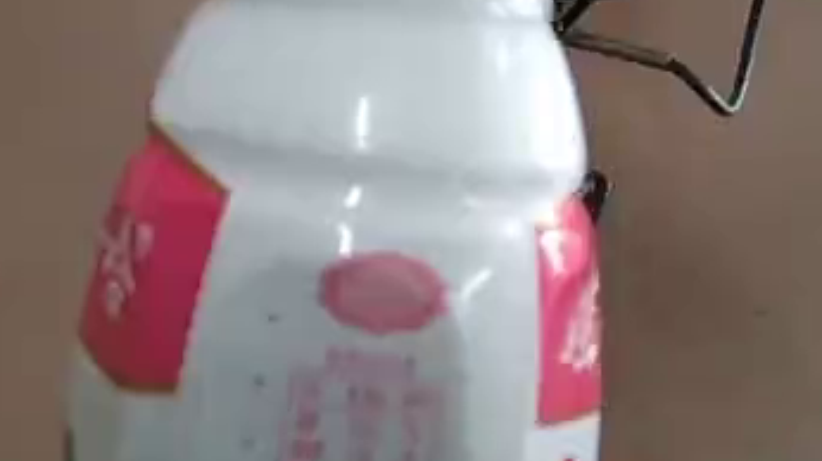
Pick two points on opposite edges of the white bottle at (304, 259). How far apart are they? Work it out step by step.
Physical size ≈ 5.0 cm
Opposite edges: (104, 241), (594, 285)
Size in pixels = √((594 - 104)² + (285 - 241)²) = 492 px
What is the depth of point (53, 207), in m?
0.412
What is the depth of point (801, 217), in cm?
48.7
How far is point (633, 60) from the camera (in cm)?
57.7
